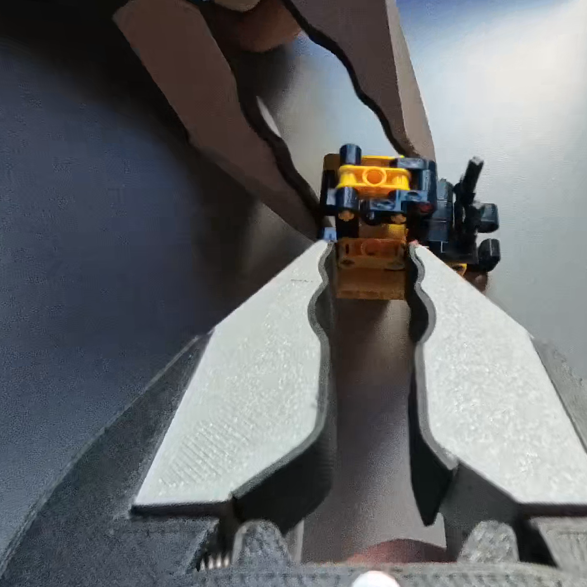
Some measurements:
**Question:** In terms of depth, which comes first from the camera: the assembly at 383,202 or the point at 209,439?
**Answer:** The point at 209,439

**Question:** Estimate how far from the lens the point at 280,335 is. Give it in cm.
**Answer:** 9.7 cm

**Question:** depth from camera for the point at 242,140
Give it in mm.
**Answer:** 157 mm

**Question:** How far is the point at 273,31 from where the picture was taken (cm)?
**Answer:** 19.1 cm

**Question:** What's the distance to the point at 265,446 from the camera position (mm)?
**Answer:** 74 mm

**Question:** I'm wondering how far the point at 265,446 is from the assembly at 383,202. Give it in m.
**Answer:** 0.088 m

